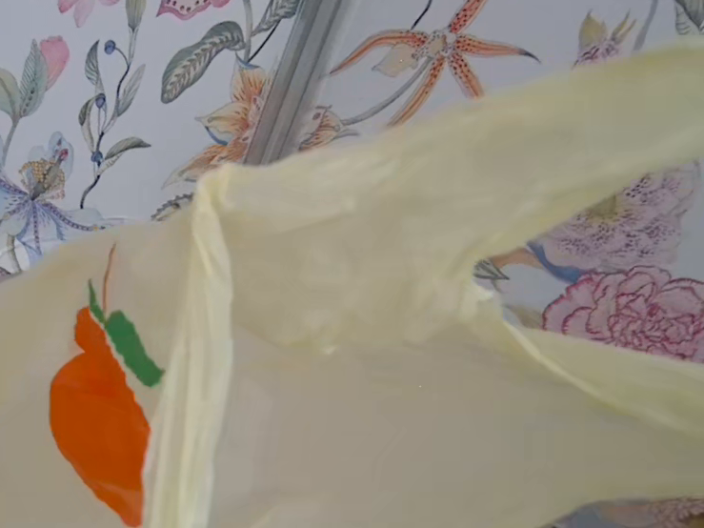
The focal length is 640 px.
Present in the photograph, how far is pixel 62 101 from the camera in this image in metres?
0.56

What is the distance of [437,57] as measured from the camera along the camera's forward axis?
0.70m

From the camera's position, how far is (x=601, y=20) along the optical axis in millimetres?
627

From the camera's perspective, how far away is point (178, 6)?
0.61 m

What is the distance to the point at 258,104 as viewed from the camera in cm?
77.0

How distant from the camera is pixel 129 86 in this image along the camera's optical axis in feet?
2.01

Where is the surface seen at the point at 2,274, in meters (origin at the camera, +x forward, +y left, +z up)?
(0.581, 0.346, -0.005)

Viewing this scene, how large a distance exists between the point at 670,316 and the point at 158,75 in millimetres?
488

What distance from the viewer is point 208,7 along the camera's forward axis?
63.9 cm

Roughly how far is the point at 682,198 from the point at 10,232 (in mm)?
575

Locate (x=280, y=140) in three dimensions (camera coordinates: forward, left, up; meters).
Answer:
(0.791, 0.090, 0.136)

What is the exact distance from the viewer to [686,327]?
620 millimetres

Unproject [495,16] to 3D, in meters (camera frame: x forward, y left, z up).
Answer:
(0.667, -0.113, 0.201)

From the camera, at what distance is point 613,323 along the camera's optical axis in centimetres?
64.7
